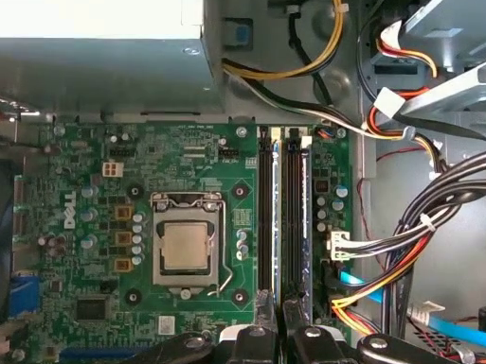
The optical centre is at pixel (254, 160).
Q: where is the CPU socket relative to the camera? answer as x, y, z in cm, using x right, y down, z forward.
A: (-4.5, 4.3, 26.5)
